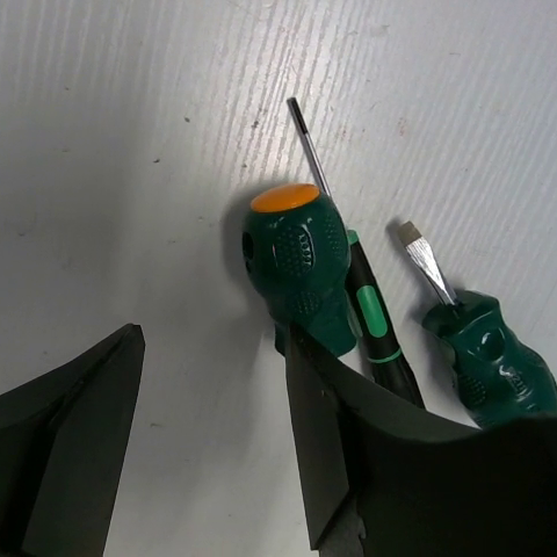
The camera sees the stubby green-handled screwdriver at (503, 383) at a depth of 161 millimeters.
To line the gripper up with the stubby green-handled screwdriver at (503, 383), it needs to move 104 millimeters right.
Compared with the jaws, the orange cap is off to the right.
In the gripper's forward direction, the gap from the tips to the orange cap measures 28 millimeters.
